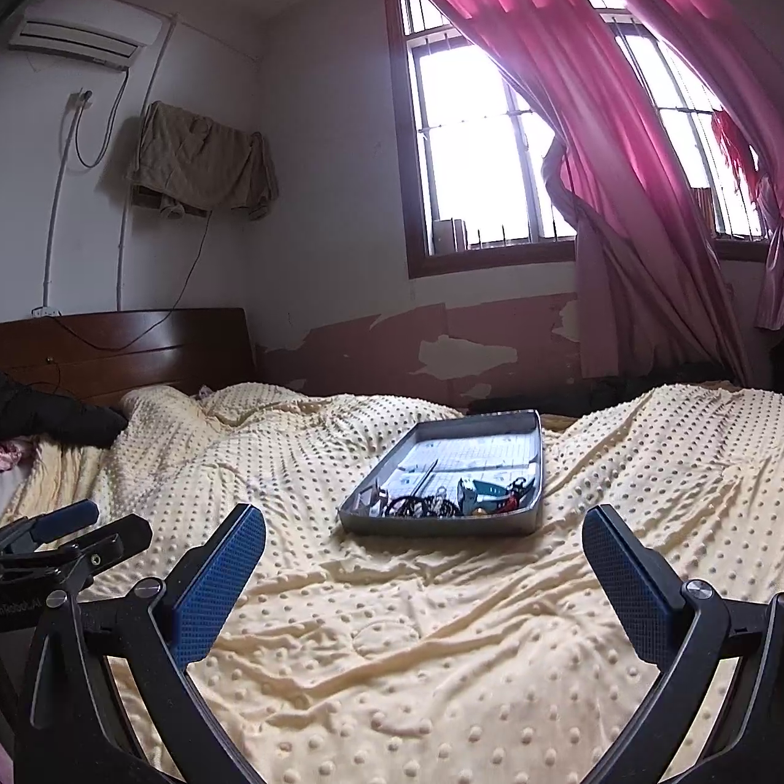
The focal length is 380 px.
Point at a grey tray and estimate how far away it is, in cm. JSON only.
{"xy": [501, 447], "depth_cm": 64.6}
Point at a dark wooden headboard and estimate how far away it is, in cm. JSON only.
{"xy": [187, 353], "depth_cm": 135.8}
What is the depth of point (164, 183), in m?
1.097
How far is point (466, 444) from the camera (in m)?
0.686
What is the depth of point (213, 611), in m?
0.073
